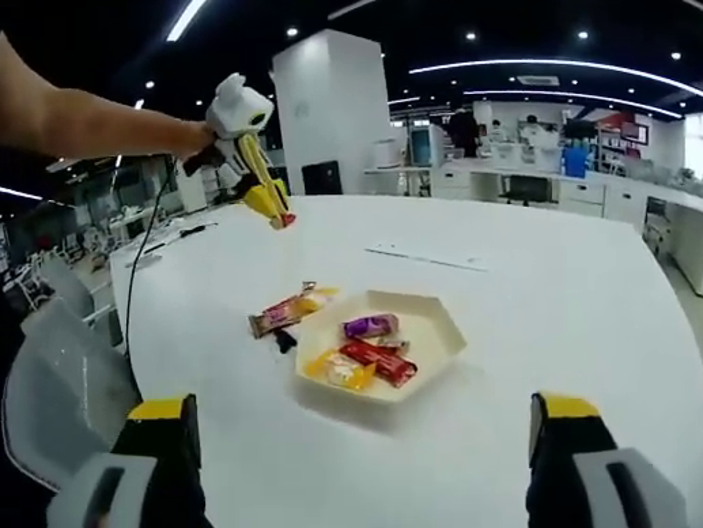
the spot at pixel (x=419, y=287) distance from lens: 50 cm
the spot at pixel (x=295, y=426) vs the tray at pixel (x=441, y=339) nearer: The spot at pixel (x=295, y=426)
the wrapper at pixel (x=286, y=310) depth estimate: 45 cm
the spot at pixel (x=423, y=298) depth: 40 cm
